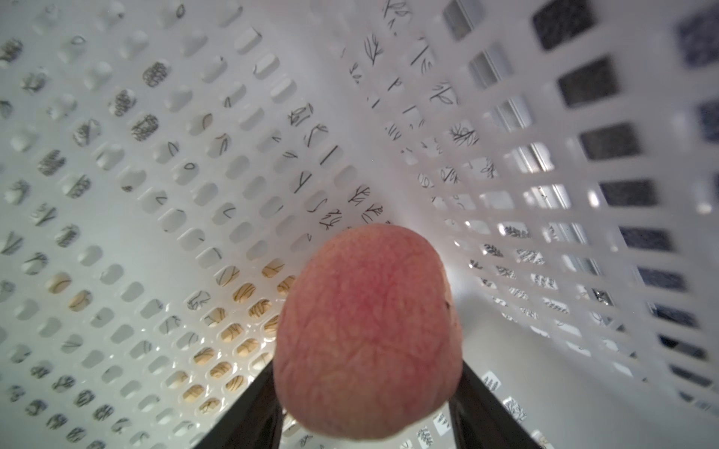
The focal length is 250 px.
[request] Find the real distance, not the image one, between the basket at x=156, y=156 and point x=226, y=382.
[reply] Roughly 9.7cm.
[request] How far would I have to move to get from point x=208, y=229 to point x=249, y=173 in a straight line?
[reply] Roughly 2.8cm.
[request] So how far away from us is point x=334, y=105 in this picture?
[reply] Roughly 9.7cm.
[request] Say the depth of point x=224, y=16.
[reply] Roughly 8.9cm.
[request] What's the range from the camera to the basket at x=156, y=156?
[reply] Roughly 9.5cm.
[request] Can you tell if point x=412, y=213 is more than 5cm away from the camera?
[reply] Yes.
